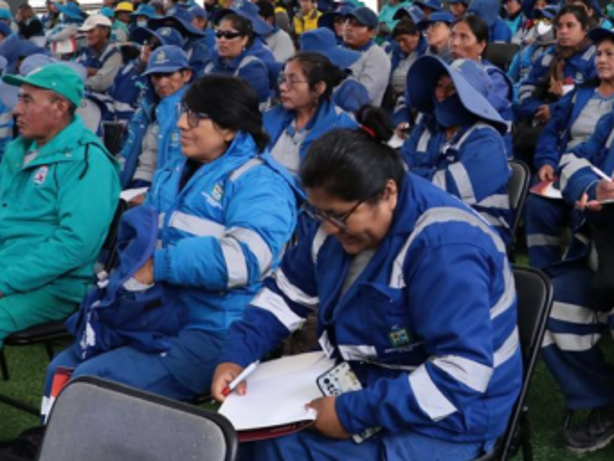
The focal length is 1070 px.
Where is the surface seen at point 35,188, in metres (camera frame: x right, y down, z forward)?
(-1.02, -0.16, 4.15)

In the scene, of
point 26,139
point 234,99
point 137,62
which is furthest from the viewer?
point 137,62

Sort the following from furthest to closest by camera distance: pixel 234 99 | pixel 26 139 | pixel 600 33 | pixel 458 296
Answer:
pixel 600 33
pixel 26 139
pixel 234 99
pixel 458 296

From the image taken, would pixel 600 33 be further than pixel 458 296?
Yes

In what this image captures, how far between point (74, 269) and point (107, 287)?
21.7 inches

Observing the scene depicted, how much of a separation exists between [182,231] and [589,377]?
5.48 feet

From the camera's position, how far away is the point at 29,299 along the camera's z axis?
4.06 metres

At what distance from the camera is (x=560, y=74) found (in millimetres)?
7078

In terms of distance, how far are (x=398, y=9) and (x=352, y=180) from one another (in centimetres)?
973

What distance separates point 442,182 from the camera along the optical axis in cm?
471

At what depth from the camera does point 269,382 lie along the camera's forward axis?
111 inches

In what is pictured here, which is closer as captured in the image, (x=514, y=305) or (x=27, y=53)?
(x=514, y=305)

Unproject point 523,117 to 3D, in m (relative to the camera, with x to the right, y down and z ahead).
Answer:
(1.51, -0.78, 7.31)

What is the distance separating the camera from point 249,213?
11.5 feet

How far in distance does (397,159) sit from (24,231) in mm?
1966

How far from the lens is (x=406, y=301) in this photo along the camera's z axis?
2652mm

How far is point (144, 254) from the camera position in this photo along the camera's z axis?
3.47 meters

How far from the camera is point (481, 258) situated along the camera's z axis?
8.52 feet

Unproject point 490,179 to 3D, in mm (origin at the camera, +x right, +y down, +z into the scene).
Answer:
(810, -226, 4645)

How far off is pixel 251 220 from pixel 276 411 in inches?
40.0

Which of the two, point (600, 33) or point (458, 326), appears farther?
point (600, 33)

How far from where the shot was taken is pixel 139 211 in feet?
11.4

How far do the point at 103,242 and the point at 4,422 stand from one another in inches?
40.5
